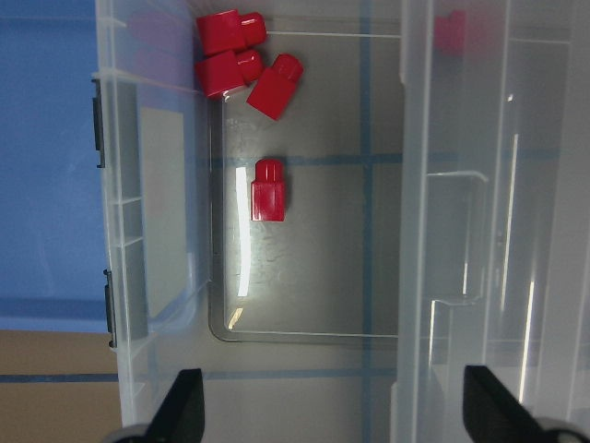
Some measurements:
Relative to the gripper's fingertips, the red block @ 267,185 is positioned 4.2 centimeters to the left, 6.6 centimeters up and 24.3 centimeters forward.
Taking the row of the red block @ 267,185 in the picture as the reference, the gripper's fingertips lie below it.
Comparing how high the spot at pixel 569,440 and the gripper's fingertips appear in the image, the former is lower.
